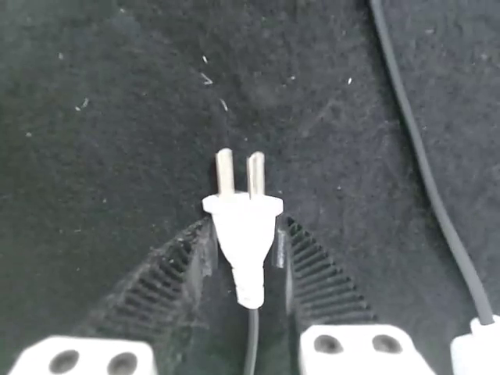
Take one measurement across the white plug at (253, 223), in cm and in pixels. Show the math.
Actual size ≈ 2.2 cm
Endpoints: (217, 237), (280, 214)
Size in pixels = √((280 − 217)² + (237 − 214)²) = 67 px
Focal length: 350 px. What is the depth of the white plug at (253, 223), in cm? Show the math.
Depth = focal length × actual size ÷ size in pixels = 350 × 2.2 ÷ 67 = 11.5 cm
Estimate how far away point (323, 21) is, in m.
0.106
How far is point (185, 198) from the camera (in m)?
0.118
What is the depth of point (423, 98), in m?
0.114
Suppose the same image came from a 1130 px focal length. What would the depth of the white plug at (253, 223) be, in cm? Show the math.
Depth = focal length × actual size ÷ size in pixels = 1130 × 2.2 ÷ 67 = 37.1 cm
